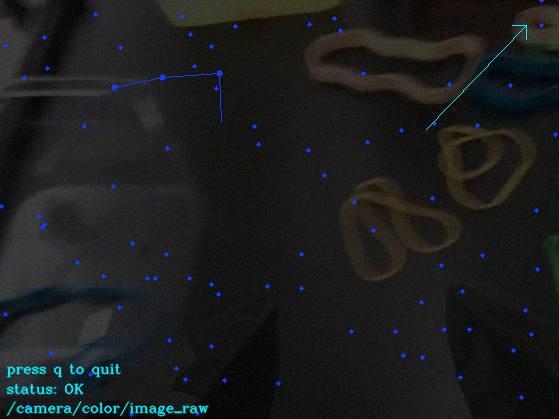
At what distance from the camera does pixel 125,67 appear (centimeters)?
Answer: 44.3
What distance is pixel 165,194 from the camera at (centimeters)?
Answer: 36.4
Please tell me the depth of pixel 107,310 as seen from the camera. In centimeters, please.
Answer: 32.4
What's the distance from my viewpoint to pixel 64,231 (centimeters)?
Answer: 36.2
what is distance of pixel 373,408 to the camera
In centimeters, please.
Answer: 26.7
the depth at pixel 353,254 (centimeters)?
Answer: 31.6
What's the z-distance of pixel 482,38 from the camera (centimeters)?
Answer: 39.6
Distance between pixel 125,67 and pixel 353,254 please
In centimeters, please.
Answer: 28.7
